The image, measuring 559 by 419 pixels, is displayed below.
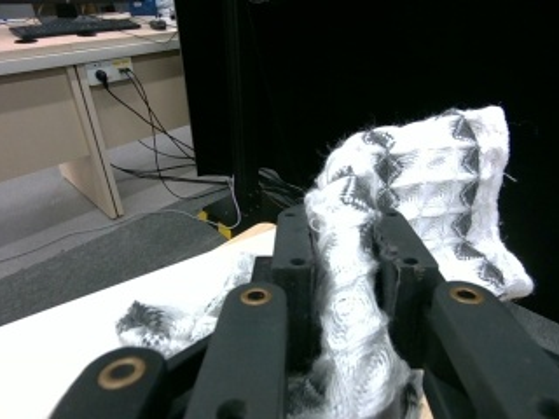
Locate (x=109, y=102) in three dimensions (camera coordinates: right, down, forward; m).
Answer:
(-0.649, -0.412, 1.489)

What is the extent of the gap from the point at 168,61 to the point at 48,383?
1.40 metres

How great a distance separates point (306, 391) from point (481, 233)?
8.0cm

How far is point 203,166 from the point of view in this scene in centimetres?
164.5

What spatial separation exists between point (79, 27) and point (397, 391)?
5.749ft

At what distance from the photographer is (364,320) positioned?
8.0 cm

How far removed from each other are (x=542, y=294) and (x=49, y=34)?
1796 millimetres

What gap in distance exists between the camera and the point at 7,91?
125.9 centimetres

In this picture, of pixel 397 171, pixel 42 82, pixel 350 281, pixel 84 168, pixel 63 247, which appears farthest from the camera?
pixel 84 168

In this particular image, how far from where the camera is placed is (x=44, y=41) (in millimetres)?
1338

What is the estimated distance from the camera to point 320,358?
0.08 m

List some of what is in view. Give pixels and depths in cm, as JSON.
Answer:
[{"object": "cloth", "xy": [439, 171], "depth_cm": 11.5}]

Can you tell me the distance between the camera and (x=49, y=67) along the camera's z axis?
128.5cm

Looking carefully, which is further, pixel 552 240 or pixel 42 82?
pixel 42 82

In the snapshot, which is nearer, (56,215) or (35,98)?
(35,98)

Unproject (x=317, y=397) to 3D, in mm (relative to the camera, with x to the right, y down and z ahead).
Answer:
(8, 39, 78)

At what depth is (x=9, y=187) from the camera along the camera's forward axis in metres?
1.96

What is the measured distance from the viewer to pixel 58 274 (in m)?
1.45
